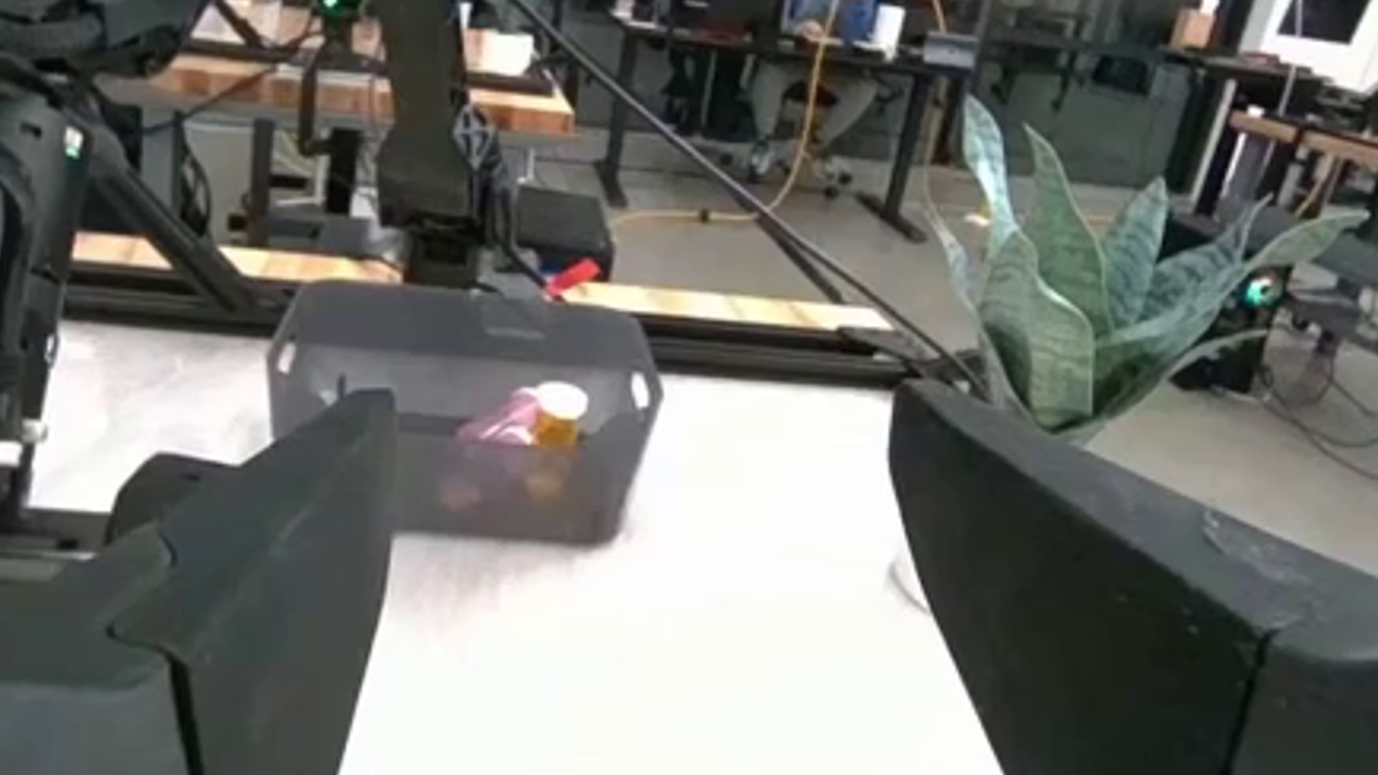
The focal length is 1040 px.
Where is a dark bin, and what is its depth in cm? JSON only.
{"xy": [452, 347], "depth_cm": 61.8}
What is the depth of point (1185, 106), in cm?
397.4
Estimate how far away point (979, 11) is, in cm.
377.6
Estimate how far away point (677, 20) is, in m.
3.501
